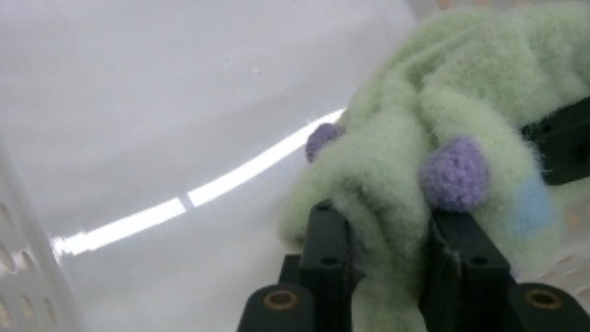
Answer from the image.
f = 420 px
Pick the nearer of the basket seen at 139,83 and the small purple pompom seen at 454,174.
1) the basket 2) the small purple pompom
=> 2)
the small purple pompom seen at 454,174 how wide
Report lengths in centimeters.
=> 1.4 cm.
Can you estimate how far the pale green fuzzy cloth seen at 487,69 is from the basket seen at 139,83?
1) 18.7 cm 2) 13.2 cm
=> 2)
Report the depth value at the pale green fuzzy cloth seen at 487,69.
1) 2.5 cm 2) 5.0 cm 3) 10.1 cm
=> 3)
